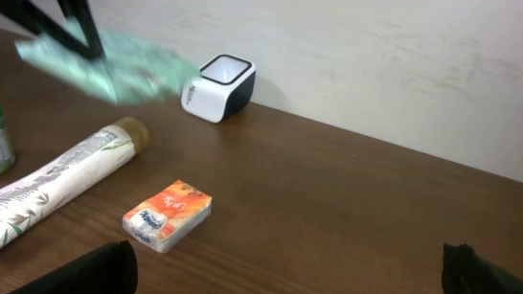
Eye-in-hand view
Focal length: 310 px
- Scanning the photo from the right edge inward, does the cream tube show up later than the pale green packet near (x=142, y=73)?
(A) no
(B) yes
- B
- To shift a zoomed-in viewing window from the pale green packet near (x=142, y=73) over to the cream tube, would the window move left or right?
(A) left
(B) right
- A
- If the robot collected items in top-down order as shown in the photo, which of the pale green packet near (x=142, y=73) or the cream tube would be collected later?
(A) the cream tube
(B) the pale green packet
- A
- Turn the image a quarter turn anticlockwise: which of the pale green packet near (x=142, y=73) or the cream tube is then nearer the left-hand edge?
(A) the cream tube
(B) the pale green packet
- B
